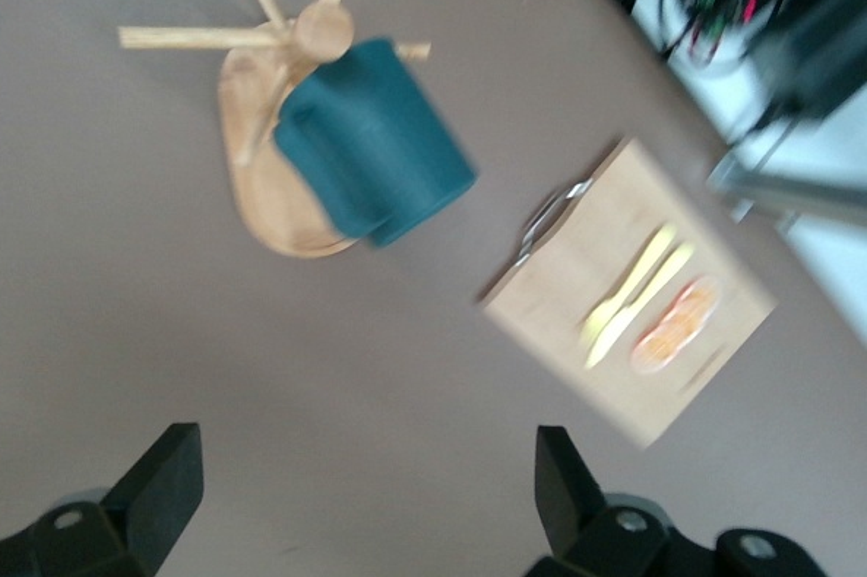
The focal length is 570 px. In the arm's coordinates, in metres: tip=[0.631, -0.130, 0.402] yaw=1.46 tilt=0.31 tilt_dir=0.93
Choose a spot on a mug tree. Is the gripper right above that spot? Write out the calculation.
Mug tree: at (277, 189)
Going straight down, the gripper lands at: (280, 215)
Gap right in the picture ≈ -0.002 m
Gap up in the picture ≈ 0.025 m
Picture right, in the arm's axes = (cos(yaw), sin(yaw)) = (cos(1.46), sin(1.46)) = (0.111, 0.994)
Picture up, in the arm's axes = (-sin(yaw), cos(yaw)) = (-0.994, 0.111)
Move = gap right × picture right + gap up × picture up = -0.002 × (0.111, 0.994) + 0.025 × (-0.994, 0.111) = (-0.025, 0.001) m
New position = tip + move = (0.631, -0.130) + (-0.025, 0.001) = (0.606, -0.129) m
Distance to move = √((-0.025)² + 0.001²) = 0.025 m
Lined up (within 0.02 m)? 0.025 ≥ 0.02, so no
